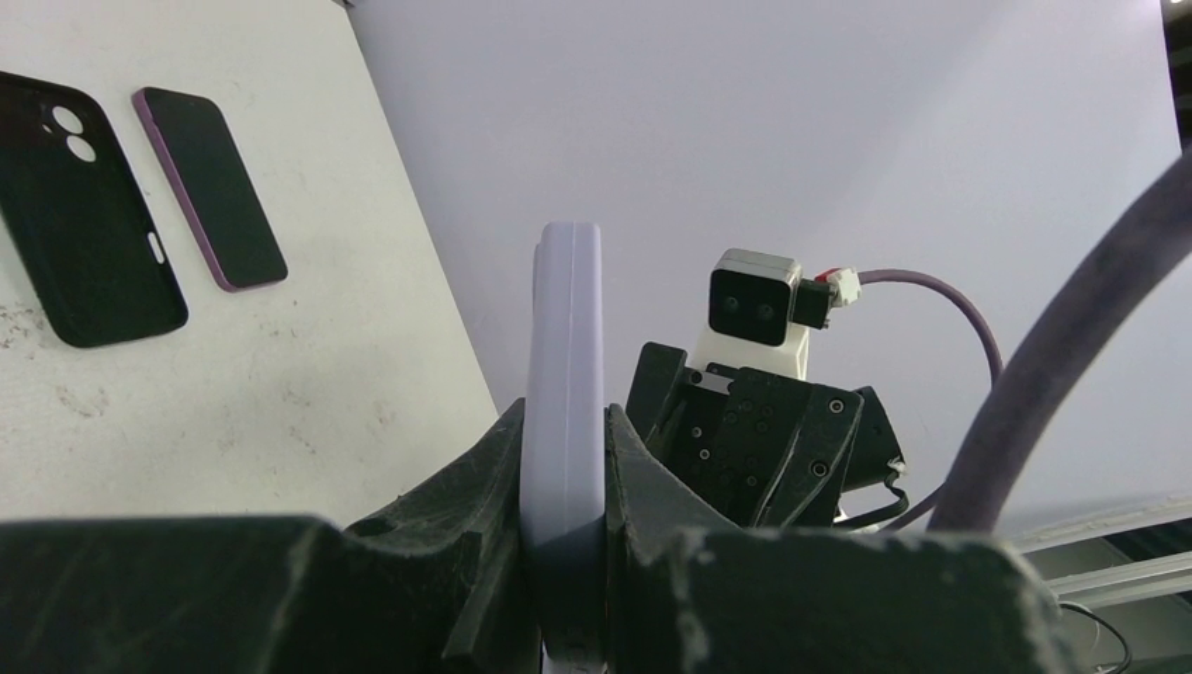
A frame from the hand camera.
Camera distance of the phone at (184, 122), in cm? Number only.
43
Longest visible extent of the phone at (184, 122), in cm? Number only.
15
